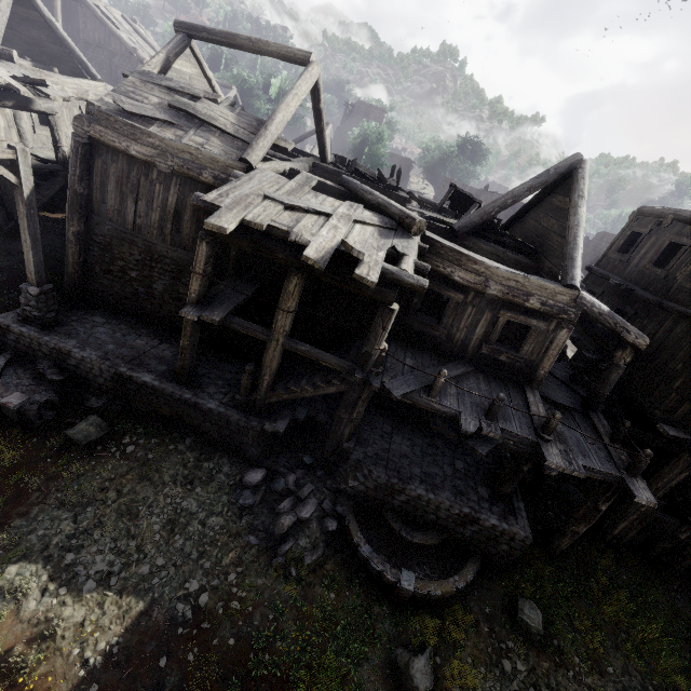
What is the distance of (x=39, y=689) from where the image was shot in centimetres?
601

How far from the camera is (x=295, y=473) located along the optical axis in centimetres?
976

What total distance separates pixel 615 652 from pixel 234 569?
32.2 feet

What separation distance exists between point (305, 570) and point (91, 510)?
522 cm

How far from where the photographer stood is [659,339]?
11508mm

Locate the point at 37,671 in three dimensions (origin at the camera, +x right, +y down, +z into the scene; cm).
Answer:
(-549, 579, 615)

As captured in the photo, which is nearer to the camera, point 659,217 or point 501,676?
point 501,676

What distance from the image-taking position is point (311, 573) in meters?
8.32

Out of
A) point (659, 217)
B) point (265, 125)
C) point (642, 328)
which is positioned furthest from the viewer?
point (659, 217)

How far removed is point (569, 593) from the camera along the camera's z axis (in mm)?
9578

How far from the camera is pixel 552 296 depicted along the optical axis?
9.19m

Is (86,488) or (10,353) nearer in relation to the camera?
(86,488)

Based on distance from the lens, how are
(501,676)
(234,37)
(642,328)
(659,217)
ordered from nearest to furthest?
(501,676) < (234,37) < (642,328) < (659,217)

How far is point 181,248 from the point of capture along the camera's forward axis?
1051 centimetres

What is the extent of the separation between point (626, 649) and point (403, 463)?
271 inches

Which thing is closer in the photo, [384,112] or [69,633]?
[69,633]

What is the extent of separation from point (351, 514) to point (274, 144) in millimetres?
10631

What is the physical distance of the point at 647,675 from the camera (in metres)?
8.55

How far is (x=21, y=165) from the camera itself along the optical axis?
8.30 meters

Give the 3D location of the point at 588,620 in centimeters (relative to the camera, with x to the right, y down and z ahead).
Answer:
(640, 722, 908)

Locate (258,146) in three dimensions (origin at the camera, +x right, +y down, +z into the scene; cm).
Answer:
(-235, -538, 933)

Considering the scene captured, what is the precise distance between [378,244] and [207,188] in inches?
210

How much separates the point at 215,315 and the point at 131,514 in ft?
16.9
